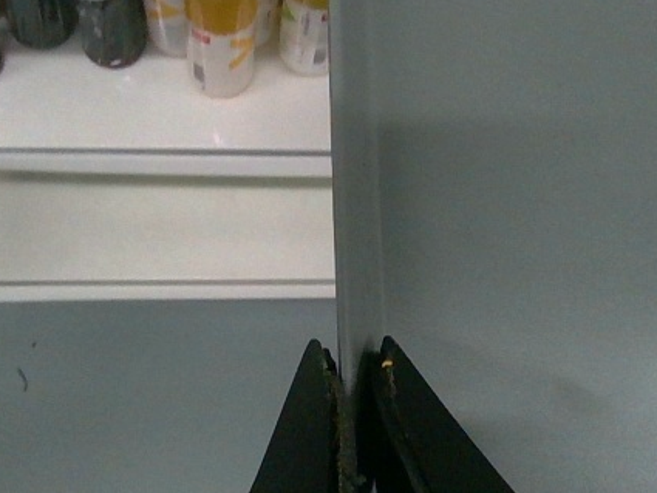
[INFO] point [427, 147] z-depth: 117 millimeters.
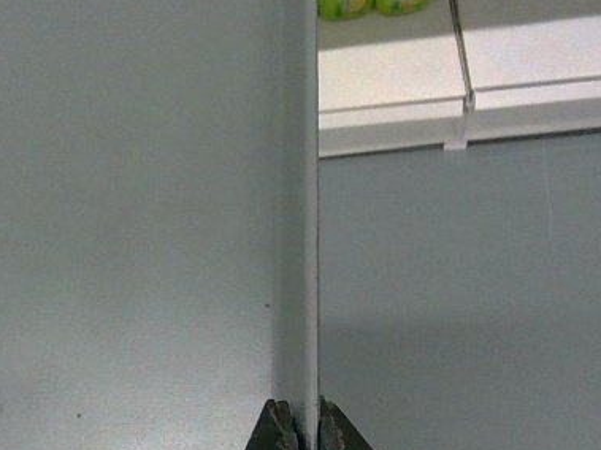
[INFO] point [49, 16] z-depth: 154 millimeters.
